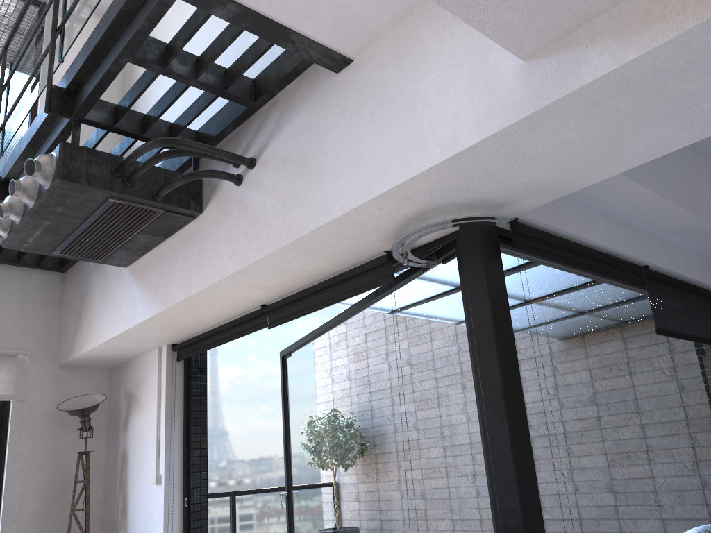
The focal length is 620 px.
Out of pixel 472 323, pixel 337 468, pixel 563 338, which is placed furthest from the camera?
pixel 337 468

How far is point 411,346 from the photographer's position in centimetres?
295

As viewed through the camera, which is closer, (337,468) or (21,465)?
(337,468)

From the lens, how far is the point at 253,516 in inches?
260

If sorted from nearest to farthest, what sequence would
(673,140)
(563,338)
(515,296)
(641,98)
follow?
(641,98) < (673,140) < (515,296) < (563,338)

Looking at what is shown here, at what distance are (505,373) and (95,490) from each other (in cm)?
360

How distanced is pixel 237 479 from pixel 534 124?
41.3m

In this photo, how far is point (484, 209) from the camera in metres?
2.41

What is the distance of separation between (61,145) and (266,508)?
16.5 feet

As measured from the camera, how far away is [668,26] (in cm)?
150

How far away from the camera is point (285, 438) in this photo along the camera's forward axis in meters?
4.47

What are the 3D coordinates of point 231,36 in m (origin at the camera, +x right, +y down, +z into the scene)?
(-0.50, -0.97, 2.50)

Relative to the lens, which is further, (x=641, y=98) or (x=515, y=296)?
(x=515, y=296)

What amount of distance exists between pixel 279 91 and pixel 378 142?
0.80 meters

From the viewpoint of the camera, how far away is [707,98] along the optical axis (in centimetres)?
176

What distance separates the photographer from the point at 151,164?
2.84m

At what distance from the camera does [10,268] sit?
15.2 feet

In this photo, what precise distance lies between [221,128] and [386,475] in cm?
193

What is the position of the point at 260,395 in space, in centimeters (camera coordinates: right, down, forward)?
(-650, 812, 4192)

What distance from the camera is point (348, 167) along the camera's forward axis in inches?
93.1

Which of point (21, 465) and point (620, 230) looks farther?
point (21, 465)

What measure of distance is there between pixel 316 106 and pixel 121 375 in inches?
121

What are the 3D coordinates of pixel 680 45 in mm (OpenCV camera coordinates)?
(801, -569, 1520)
